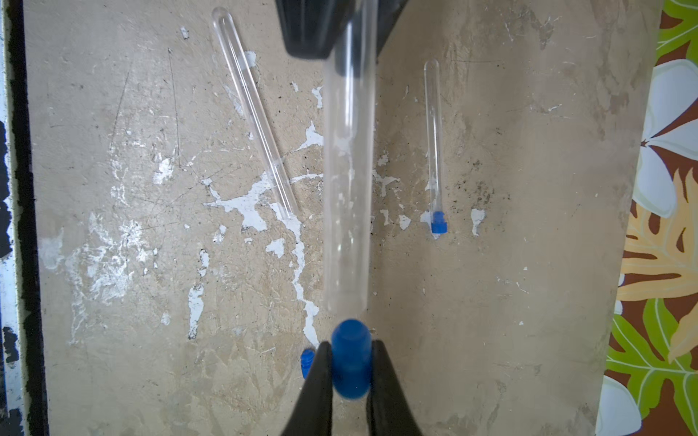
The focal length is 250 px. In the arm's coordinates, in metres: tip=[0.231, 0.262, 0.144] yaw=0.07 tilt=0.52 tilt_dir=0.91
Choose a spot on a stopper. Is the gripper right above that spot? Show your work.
Stopper: pixel (350, 362)
Going straight down, the gripper lands at: (349, 356)
Gap right in the image: about -0.005 m
Gap up in the image: about 0.008 m (measured parallel to the ground, though from here the point appears below the landing spot)
Image right, in the arm's axes = (cos(yaw), sin(yaw)) = (cos(0.07), sin(0.07)) = (0.998, 0.070)
Image up, in the arm's axes = (-sin(yaw), cos(yaw)) = (-0.070, 0.998)
Move = gap right * image right + gap up * image up = -0.005 * (0.998, 0.070) + 0.008 * (-0.070, 0.998) = (-0.006, 0.008) m
Target = tip + move = (0.231, 0.262) + (-0.006, 0.008) = (0.225, 0.270) m
Distance to move = sqrt((-0.006)^2 + 0.008^2) = 0.010 m
Lined up (within 0.02 m)? 0.010 < 0.02, so yes
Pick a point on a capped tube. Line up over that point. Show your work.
Capped tube: pixel (434, 143)
Going straight down, the gripper lands at: (349, 356)
Gap right in the image: about 0.143 m
Gap up in the image: about 0.110 m
Image right, in the arm's axes = (cos(yaw), sin(yaw)) = (cos(0.07), sin(0.07)) = (0.998, 0.070)
Image up, in the arm's axes = (-sin(yaw), cos(yaw)) = (-0.070, 0.998)
Move = gap right * image right + gap up * image up = 0.143 * (0.998, 0.070) + 0.110 * (-0.070, 0.998) = (0.135, 0.120) m
Target = tip + move = (0.231, 0.262) + (0.135, 0.120) = (0.366, 0.382) m
Distance to move = sqrt(0.135^2 + 0.120^2) = 0.181 m
Lined up already (within 0.02 m)? 0.181 >= 0.02, so no
